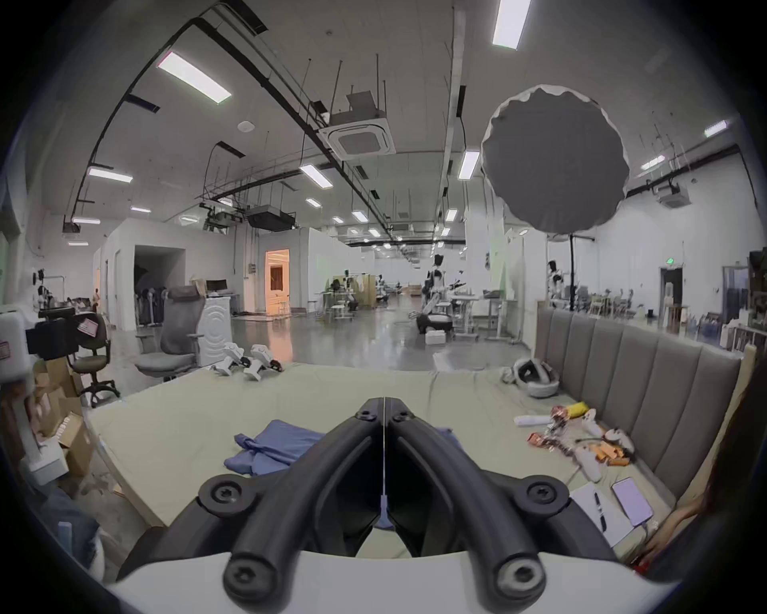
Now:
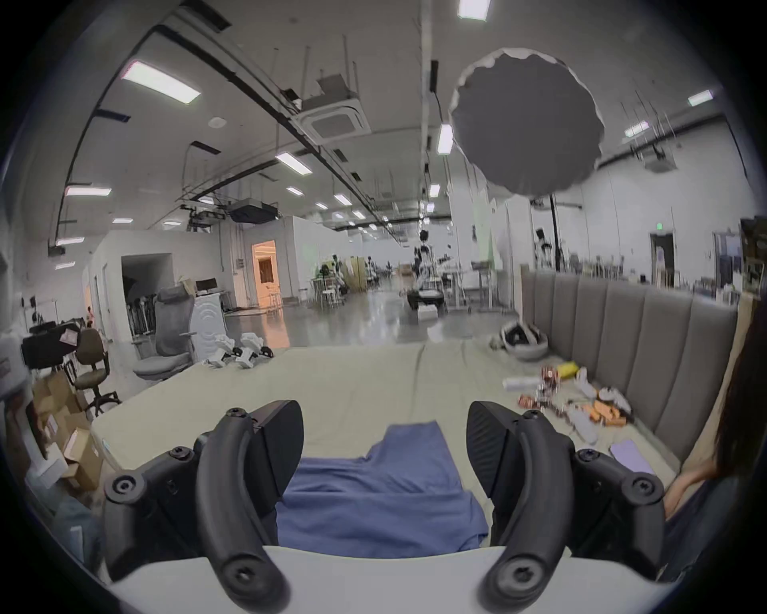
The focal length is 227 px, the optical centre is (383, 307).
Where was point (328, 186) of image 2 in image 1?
[347, 201]
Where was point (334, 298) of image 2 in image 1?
[342, 314]
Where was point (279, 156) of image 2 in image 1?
[303, 167]
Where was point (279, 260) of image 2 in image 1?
[291, 269]
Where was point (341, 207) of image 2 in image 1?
[357, 223]
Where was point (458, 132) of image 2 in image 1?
[487, 164]
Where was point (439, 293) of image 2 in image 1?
[448, 318]
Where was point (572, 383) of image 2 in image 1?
[580, 423]
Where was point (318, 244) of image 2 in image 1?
[331, 257]
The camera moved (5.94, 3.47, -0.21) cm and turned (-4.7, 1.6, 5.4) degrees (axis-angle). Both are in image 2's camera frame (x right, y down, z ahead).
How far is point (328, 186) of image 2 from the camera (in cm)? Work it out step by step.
In image 1: (347, 201)
Lens distortion: too large to triangulate
Depth: about 743.7 cm
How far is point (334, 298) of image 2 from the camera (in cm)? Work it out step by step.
In image 1: (342, 314)
Lens distortion: small
Corrected for the turn = (342, 314) rotated by (4.7, -1.6, -5.4) degrees = (335, 300)
Parallax in y = 300 - 298 = 2 px, too small to triangulate
Depth: about 619.6 cm
